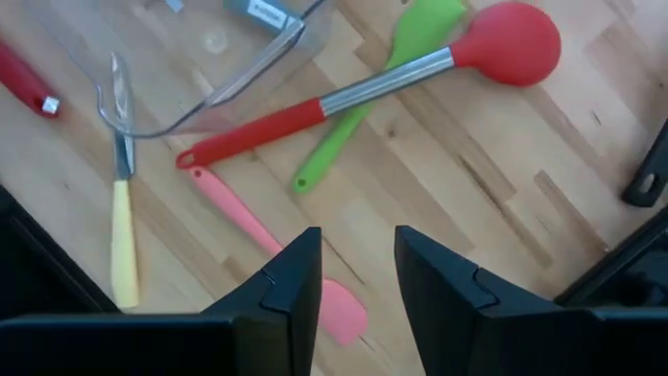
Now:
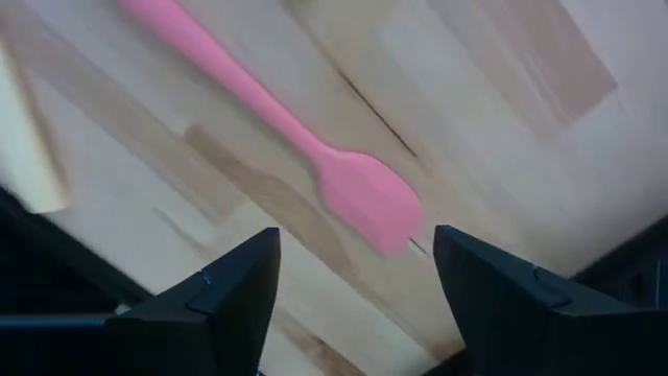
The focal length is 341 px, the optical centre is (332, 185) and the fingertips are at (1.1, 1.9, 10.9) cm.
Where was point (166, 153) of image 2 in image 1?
[209, 272]
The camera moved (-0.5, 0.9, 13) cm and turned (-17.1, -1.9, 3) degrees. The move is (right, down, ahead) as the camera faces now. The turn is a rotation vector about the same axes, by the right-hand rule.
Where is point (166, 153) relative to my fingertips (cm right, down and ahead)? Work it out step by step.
Same point in image 1: (209, 272)
Lens distortion: small
With the camera's turn undone = (209, 272) rotated by (17.1, 1.9, -3) degrees = (227, 174)
Shift in x = 227 − 166 = 61 px
Pixels from centre = 227 − 332 = -105 px
Depth = (focal length × move right − pixels from centre × move ahead) / shift = (341 × (-0.5) − (-105) × 13) / 61 = (-170.5 − (-1365)) / 61 = 1194.5 / 61 = 19.6 cm
Right of the camera = (x − centre x) × depth / focal length = (166 − 332) × 19.6 / 341 = -9.5 cm
Down from the camera = (y − centre y) × depth / focal length = (153 − 185) × 19.6 / 341 = -1.8 cm
Offset = (right, down, depth) − fingertips = (-9.5, -1.8, 19.6) − (1.1, 1.9, 10.9) = (-10.6, -3.7, 8.7) cm
Would closing now pinch that exact spot? no
